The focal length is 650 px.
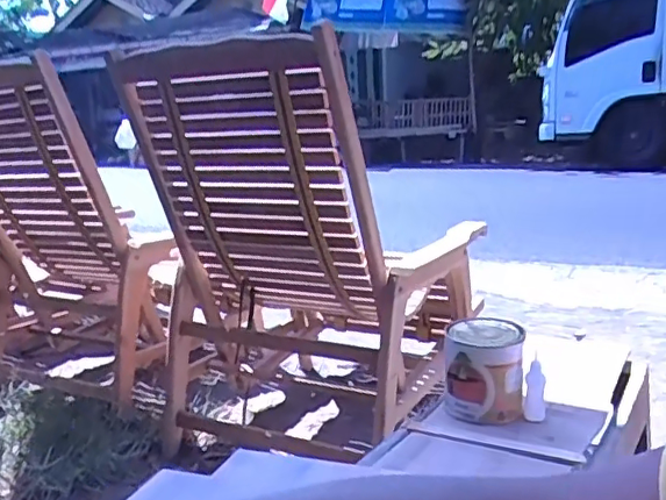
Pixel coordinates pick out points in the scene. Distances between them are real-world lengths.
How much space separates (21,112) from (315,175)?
0.871 metres

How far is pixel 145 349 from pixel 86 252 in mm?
352

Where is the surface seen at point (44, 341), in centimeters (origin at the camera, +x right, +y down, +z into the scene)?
(-90.9, 28.8, 204.8)

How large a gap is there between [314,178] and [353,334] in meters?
0.835

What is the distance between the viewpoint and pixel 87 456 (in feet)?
4.681

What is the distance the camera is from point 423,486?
0.302 meters

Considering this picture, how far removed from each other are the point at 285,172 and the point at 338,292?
29.7cm

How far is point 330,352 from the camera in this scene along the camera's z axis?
4.404 ft

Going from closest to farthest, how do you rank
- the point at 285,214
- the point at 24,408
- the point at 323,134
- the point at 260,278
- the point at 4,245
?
1. the point at 323,134
2. the point at 285,214
3. the point at 260,278
4. the point at 24,408
5. the point at 4,245

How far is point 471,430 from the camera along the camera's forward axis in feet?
2.556

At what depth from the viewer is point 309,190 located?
51.43 inches

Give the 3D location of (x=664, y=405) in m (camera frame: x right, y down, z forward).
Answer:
(0.859, 0.402, 1.684)

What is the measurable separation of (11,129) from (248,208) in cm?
77.6

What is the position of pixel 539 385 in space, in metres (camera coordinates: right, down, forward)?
(0.261, 0.171, 0.819)

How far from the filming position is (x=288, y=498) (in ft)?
0.969

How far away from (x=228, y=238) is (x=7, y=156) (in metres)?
0.781

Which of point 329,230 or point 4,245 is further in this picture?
point 4,245

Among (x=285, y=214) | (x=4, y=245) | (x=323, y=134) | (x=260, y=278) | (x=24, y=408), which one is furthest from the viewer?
(x=4, y=245)

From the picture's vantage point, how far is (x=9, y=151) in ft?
5.910

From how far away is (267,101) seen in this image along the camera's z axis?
1301 mm

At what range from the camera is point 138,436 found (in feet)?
5.273

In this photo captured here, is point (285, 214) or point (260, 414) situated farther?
point (260, 414)

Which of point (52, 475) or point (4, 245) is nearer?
point (52, 475)
